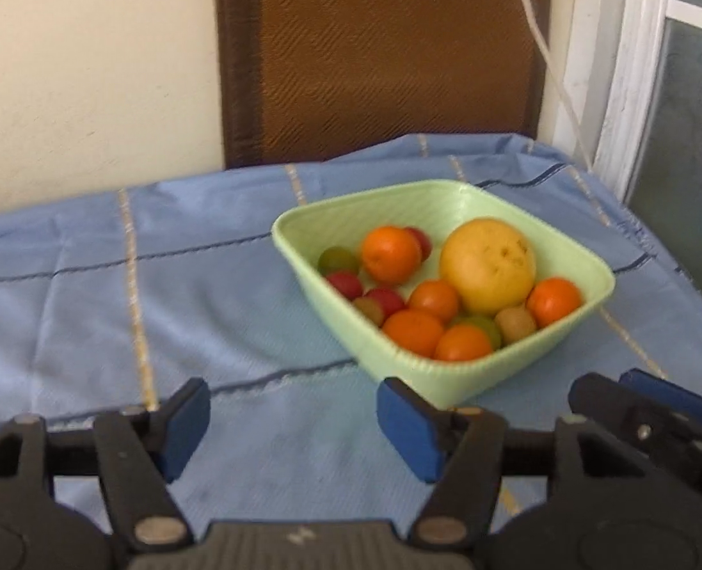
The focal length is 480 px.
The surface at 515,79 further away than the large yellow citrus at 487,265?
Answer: Yes
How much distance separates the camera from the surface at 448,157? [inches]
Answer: 18.2
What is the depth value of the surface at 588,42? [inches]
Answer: 19.4
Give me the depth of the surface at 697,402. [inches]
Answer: 6.3
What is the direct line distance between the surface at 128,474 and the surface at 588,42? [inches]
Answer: 25.1
